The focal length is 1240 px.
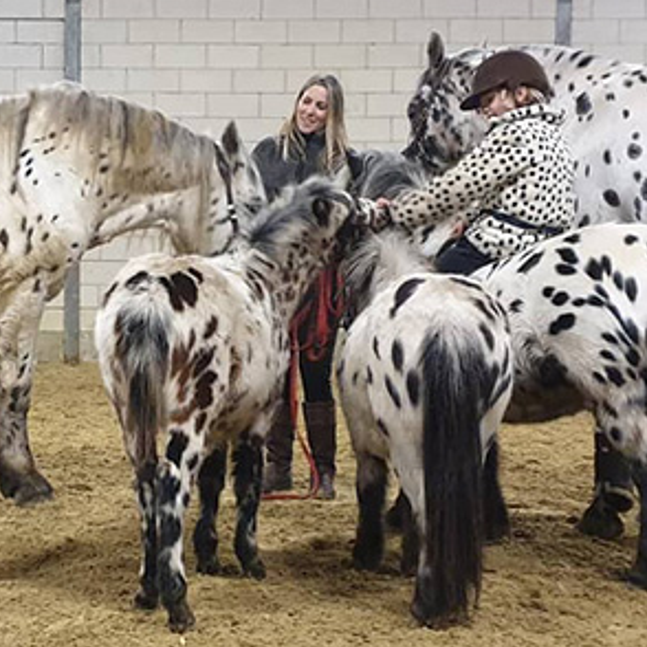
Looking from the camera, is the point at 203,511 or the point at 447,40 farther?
the point at 447,40

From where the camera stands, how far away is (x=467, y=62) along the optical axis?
20.2 feet

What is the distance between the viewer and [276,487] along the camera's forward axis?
603 centimetres

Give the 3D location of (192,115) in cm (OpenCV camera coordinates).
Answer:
(-116, -185, 1115)

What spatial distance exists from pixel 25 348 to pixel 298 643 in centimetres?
260

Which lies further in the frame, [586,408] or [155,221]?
[155,221]

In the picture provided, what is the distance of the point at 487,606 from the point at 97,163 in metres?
3.01

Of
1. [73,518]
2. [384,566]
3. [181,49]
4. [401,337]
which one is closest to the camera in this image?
[401,337]

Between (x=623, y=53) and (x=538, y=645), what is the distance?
8.45 metres

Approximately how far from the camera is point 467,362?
3.73m

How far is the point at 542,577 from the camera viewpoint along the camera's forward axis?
177 inches

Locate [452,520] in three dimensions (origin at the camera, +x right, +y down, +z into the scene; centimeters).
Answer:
(39, 60, 376)

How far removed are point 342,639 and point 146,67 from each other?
825 cm

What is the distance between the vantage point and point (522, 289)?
443 centimetres

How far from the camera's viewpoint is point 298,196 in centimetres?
452

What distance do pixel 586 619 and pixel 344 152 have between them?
2.47 meters

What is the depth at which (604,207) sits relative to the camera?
5.54 m

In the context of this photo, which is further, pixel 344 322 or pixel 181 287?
pixel 344 322

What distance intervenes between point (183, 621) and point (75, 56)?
816cm

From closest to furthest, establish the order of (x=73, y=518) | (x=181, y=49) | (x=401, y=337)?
(x=401, y=337) < (x=73, y=518) < (x=181, y=49)

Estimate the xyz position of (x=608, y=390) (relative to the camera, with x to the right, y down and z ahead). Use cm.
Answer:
(99, 23, 428)

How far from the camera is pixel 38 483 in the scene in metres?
5.75

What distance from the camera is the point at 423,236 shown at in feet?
15.8
